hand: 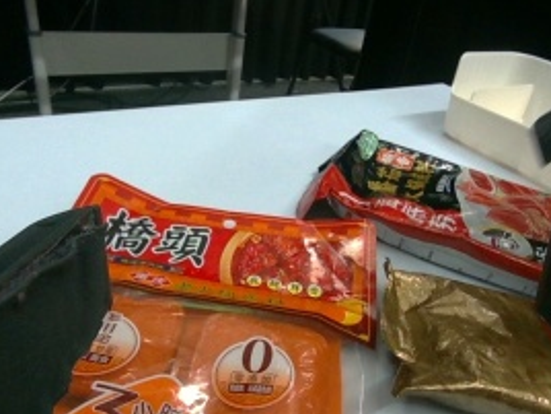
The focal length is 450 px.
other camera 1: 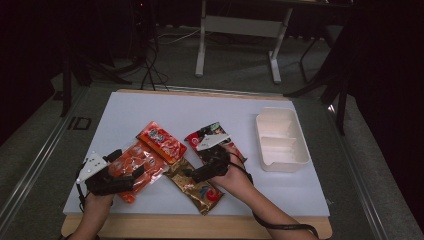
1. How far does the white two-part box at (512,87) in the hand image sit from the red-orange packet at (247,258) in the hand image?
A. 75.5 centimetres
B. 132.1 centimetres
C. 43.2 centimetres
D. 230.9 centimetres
C. 43.2 centimetres
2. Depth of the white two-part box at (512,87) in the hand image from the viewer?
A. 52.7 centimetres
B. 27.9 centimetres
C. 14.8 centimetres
A. 52.7 centimetres
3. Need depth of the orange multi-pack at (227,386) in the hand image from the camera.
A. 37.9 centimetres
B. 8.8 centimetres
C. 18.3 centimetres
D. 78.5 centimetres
C. 18.3 centimetres
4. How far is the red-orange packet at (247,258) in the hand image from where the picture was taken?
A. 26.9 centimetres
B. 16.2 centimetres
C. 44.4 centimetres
A. 26.9 centimetres
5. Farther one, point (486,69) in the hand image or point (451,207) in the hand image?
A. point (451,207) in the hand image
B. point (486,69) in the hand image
B. point (486,69) in the hand image
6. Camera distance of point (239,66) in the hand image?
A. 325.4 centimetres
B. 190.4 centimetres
B. 190.4 centimetres
